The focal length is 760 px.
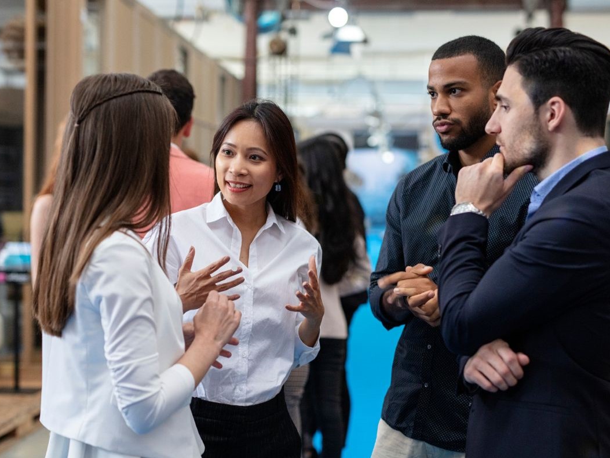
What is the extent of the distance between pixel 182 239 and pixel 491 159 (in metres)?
0.86

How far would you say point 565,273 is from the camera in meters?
1.31

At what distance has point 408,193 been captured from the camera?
82.7 inches

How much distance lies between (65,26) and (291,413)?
4.45 m

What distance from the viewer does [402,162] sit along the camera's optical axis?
85.9 ft

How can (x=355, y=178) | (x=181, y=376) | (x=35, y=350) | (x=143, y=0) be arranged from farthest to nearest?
(x=143, y=0) > (x=355, y=178) > (x=35, y=350) > (x=181, y=376)

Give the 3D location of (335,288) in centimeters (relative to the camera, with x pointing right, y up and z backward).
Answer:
(15, -29, -373)

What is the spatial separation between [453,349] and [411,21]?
13.5 meters

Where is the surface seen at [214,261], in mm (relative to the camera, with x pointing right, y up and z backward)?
(-237, -84, -1992)

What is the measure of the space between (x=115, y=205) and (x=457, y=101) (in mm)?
955

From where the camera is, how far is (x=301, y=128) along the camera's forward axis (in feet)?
67.2

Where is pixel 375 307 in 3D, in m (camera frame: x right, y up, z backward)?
(0.19, -0.21, -2.05)

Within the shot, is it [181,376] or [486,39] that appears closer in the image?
[181,376]

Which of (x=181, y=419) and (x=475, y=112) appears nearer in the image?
(x=181, y=419)

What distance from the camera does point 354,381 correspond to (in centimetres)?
596

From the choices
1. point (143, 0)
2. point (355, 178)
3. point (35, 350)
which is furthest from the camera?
point (143, 0)

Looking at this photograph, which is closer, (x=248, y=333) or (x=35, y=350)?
(x=248, y=333)

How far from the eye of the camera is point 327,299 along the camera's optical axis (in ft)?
12.0

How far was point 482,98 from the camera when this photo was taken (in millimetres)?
1972

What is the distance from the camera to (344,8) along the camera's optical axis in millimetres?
8697

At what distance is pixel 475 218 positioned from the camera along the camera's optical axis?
4.79 feet

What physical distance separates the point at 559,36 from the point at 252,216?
38.3 inches

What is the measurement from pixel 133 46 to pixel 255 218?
5913mm
